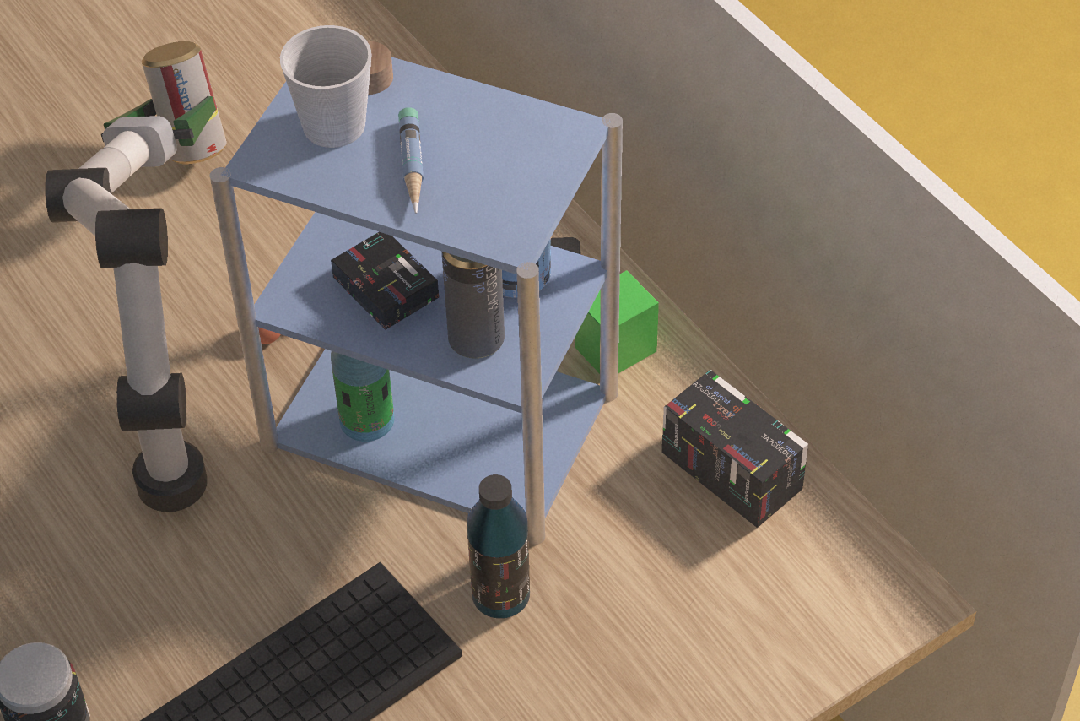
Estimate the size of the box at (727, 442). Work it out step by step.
Actual size ≈ 15.3 cm
Endpoints: (673, 399), (794, 495)
Apparent size = √((794 - 673)² + (495 - 399)²) = 154 px
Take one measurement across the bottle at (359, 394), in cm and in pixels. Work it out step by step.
Actual size ≈ 5.5 cm
Endpoints: (336, 398), (391, 391)
Apparent size = √((391 - 336)² + (398 - 391)²) = 55 px
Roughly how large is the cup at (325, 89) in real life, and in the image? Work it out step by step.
Actual size ≈ 10.6 cm
Endpoints: (325, 25), (325, 146)
Apparent size = 146 - 25 = 121 px
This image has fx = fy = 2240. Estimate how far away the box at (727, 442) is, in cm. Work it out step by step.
Depth = focal length × actual size / apparent size = 2240 × 15.3 / 154 = 222.5 cm
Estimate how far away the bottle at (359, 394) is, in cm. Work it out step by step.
Depth = focal length × actual size / apparent size = 2240 × 5.5 / 55 = 224.0 cm
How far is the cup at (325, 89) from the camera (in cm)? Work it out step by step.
Depth = focal length × actual size / apparent size = 2240 × 10.6 / 121 = 196.2 cm
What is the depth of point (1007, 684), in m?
2.524
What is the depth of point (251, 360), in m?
2.154
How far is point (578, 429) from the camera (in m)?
2.270
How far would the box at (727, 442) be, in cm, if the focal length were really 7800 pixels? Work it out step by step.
Depth = focal length × actual size / apparent size = 7800 × 15.3 / 154 = 774.9 cm
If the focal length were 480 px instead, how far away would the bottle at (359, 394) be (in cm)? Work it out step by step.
Depth = focal length × actual size / apparent size = 480 × 5.5 / 55 = 48.0 cm
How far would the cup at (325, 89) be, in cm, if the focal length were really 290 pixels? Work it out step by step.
Depth = focal length × actual size / apparent size = 290 × 10.6 / 121 = 25.4 cm
